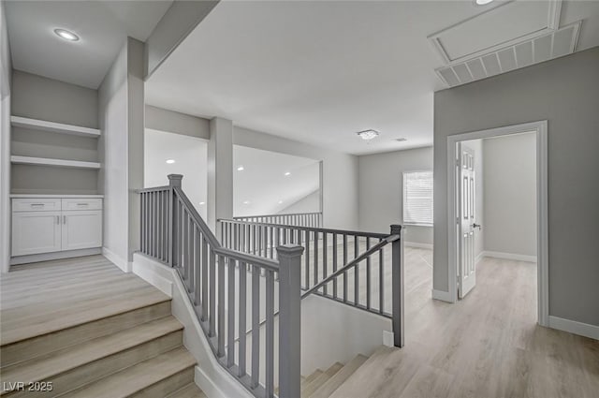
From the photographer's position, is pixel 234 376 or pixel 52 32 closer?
pixel 234 376

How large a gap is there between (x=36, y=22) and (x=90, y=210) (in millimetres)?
2287

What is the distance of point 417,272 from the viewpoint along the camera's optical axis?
15.1ft

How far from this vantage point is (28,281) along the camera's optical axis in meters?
2.71

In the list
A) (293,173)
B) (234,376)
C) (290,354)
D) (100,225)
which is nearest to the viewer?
(290,354)

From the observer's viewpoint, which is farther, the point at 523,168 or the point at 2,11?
the point at 523,168

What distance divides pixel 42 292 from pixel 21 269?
4.11 feet

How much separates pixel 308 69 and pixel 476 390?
10.2 ft

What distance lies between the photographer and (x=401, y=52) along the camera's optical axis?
2.53 m

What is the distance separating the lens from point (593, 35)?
7.32 feet

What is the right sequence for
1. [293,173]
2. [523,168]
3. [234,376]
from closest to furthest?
[234,376], [523,168], [293,173]

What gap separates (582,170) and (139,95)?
185 inches

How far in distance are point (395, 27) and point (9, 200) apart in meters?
4.63

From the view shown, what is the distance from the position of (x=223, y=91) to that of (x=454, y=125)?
3.00 m

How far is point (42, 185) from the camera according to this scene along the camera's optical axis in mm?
3748

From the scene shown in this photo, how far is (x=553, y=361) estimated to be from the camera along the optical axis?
2.05 meters

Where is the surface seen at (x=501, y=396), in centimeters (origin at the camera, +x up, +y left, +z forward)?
(-128, -131, 171)

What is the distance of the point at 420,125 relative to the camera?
16.1 ft

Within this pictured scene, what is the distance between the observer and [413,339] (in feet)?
8.04

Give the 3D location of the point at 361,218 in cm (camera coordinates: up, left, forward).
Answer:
(-60, -191, 809)

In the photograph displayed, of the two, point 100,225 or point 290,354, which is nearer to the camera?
point 290,354

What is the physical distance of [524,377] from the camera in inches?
74.5

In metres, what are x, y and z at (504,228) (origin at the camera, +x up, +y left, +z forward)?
(-0.62, -4.42, 5.67)
